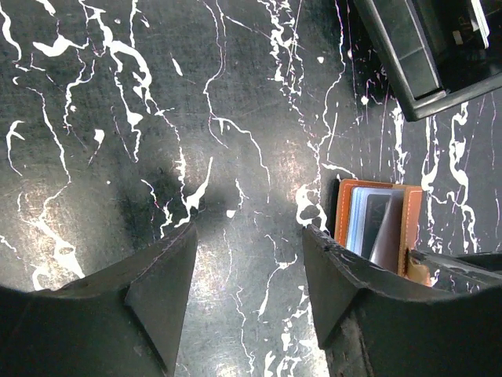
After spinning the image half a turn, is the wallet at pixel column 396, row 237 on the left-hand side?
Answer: Yes
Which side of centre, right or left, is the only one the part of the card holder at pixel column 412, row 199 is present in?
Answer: Right
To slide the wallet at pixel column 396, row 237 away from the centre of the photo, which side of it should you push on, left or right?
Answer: Left
